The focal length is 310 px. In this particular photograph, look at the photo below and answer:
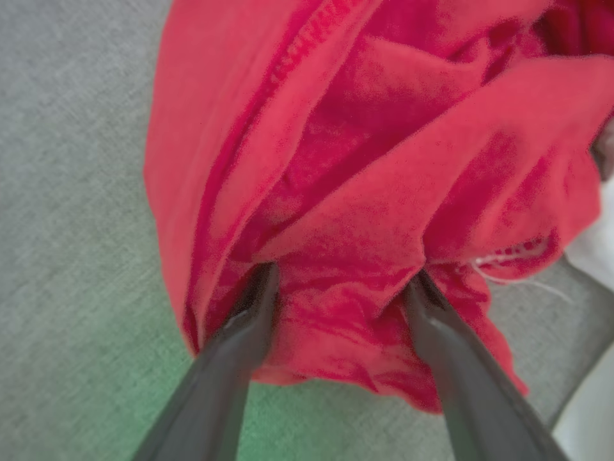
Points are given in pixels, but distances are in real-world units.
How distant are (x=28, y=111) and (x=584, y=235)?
0.208m

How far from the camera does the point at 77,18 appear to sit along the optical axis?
0.129 m

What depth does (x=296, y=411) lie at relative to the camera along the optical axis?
0.343ft

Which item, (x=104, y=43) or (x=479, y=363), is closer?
(x=479, y=363)

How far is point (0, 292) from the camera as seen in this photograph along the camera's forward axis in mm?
119

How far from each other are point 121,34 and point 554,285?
18.7cm

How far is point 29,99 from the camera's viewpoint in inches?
4.97

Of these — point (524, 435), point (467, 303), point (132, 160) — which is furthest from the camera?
point (132, 160)

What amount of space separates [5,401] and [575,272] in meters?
0.206

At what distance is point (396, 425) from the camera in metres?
0.102

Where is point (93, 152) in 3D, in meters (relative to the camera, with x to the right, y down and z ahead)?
(-0.077, -0.028, 0.120)

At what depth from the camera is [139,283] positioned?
11.3 centimetres

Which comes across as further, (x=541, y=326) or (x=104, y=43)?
(x=104, y=43)

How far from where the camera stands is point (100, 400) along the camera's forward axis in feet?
0.364

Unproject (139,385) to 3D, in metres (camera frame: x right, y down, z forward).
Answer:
(-0.055, 0.051, 0.110)

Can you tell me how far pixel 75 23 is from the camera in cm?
12.9

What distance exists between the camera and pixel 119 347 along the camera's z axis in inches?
4.40

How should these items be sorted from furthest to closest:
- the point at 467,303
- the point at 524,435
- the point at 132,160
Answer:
the point at 132,160 > the point at 467,303 > the point at 524,435

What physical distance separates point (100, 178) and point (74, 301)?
4.4 cm

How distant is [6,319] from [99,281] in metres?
0.037

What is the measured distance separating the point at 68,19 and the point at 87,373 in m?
0.137

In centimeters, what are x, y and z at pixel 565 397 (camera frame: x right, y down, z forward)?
(8.9, 5.9, 9.8)

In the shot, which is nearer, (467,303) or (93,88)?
(467,303)
